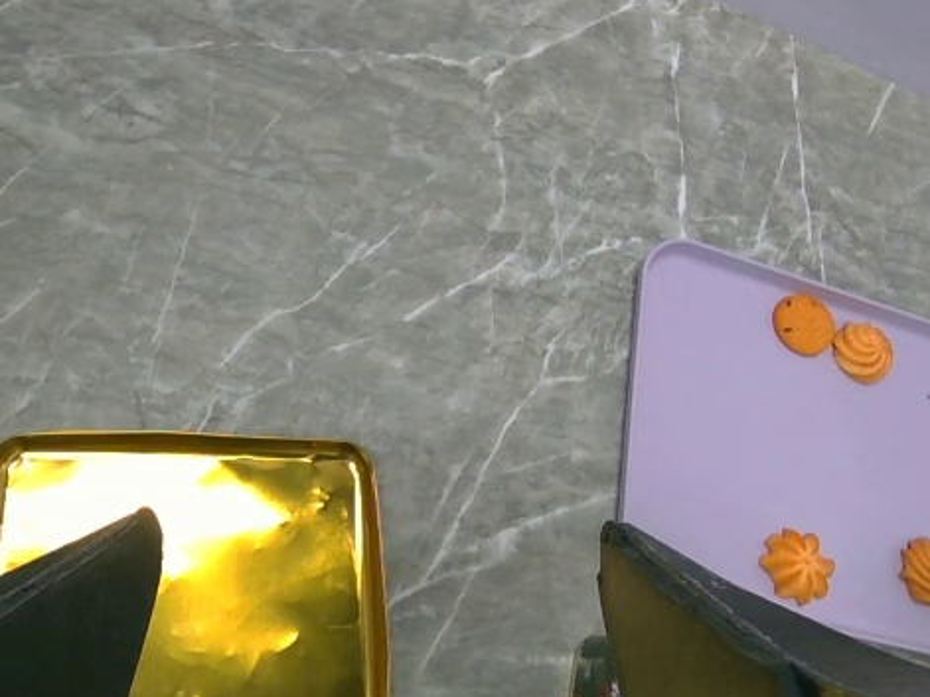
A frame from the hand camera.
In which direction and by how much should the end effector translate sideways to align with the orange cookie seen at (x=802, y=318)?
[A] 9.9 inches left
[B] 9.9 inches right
B
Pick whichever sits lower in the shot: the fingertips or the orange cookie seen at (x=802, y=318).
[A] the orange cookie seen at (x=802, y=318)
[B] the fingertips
B
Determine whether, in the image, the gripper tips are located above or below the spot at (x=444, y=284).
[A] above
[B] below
B
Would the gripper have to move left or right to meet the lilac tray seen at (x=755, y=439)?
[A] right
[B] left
A
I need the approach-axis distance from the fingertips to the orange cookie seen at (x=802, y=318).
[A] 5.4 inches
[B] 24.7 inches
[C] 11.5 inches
C
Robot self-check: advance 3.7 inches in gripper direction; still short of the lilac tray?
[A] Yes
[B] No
A
